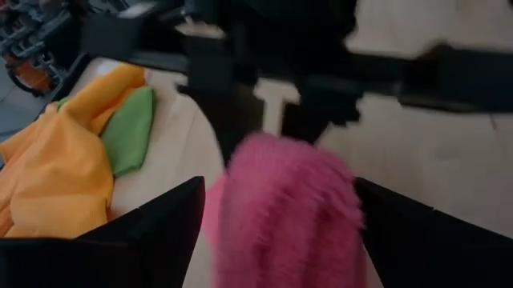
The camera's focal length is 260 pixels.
left or right to line up w/ the yellow towel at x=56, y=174?

Hmm, left.

Tell me the sideways distance I'd have to cover to line up with the cloth at x=125, y=136. (Unit: inches) Round it.

About 7 inches to the left, I think.

Compute the distance along the gripper's forward axis from the finger tips to the cloth at x=125, y=136. (Unit: inches) Round it.

Estimated 9 inches.

